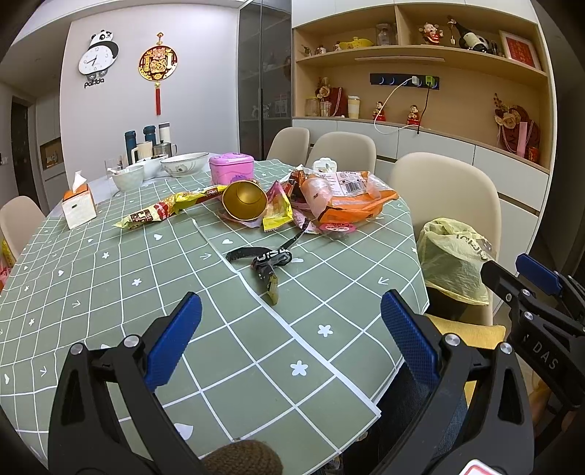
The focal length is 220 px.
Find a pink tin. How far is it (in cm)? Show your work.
Pixel: (230, 168)
Opposite edges: (210, 171), (254, 165)
Apparent span = √((254 − 210)² + (171 − 165)²) = 44 px
True span ≈ 8.8 cm
Distance from the camera = focal length × true span / apparent span = 220 × 8.8 / 44 = 44.0 cm
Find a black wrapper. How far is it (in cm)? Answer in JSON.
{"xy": [265, 260], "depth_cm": 25.1}
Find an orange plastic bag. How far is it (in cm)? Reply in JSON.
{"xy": [344, 199], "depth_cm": 36.3}
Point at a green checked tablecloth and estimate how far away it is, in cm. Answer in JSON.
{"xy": [109, 285], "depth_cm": 21.3}
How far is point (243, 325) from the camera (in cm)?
18.7
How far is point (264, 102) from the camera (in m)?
1.73
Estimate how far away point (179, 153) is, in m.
1.88
